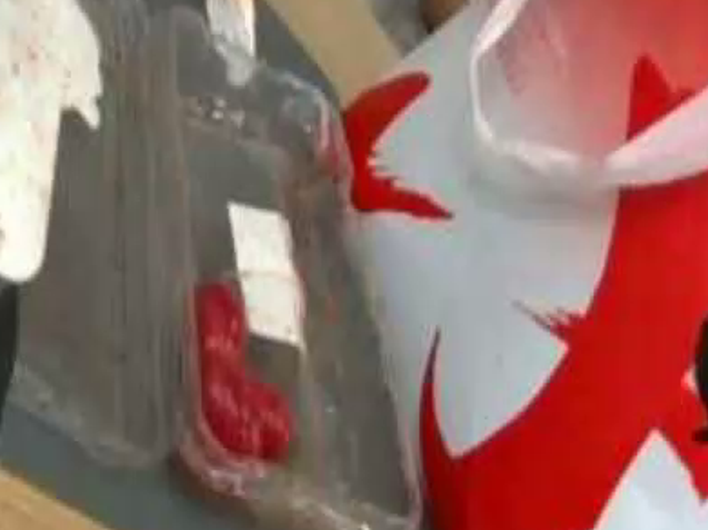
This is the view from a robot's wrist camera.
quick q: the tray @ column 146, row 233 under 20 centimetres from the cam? no
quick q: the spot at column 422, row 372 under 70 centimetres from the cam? yes
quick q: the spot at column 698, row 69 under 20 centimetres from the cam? no
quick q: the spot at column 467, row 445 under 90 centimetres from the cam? yes
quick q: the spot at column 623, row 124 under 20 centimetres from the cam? no
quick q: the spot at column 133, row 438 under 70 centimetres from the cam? yes
